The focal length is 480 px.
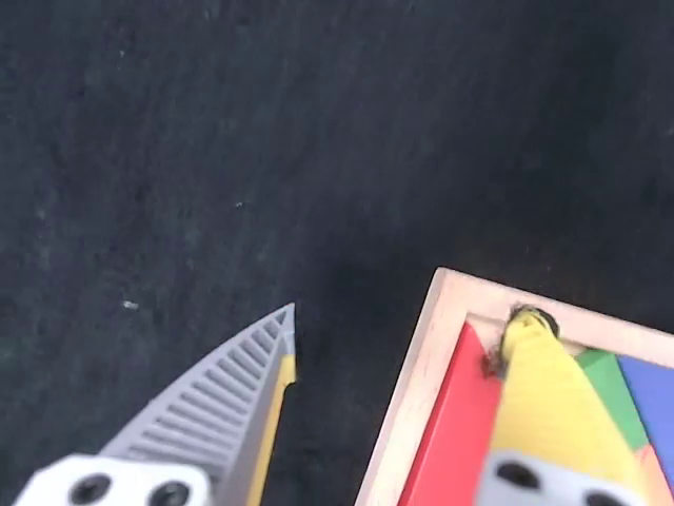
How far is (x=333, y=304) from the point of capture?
147 mm

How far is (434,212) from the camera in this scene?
14.6cm

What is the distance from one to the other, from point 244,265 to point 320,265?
0.074 ft

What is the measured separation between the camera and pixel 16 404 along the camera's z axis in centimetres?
13.6

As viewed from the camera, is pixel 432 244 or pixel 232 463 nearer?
pixel 232 463

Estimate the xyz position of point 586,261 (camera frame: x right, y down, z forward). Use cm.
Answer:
(8.2, 0.5, 15.2)

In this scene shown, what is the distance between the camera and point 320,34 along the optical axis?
13.3 centimetres

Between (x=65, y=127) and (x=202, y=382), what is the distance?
0.265ft

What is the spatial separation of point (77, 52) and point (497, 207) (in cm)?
12.6

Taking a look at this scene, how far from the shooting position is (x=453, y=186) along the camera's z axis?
0.145m

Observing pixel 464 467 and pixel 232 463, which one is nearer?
pixel 232 463

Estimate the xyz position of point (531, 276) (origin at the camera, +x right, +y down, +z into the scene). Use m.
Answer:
(0.065, 0.009, 0.152)

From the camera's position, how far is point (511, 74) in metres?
0.141

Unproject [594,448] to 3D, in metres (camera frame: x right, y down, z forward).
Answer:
(0.046, 0.035, 0.083)

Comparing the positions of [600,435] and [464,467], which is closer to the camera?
[600,435]

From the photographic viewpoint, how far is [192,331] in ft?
0.466

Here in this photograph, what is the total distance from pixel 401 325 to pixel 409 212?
3.5 cm

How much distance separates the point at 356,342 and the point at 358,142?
0.200 feet

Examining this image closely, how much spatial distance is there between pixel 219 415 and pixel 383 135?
9.0 cm

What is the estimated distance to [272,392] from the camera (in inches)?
4.20

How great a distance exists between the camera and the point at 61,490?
68 mm
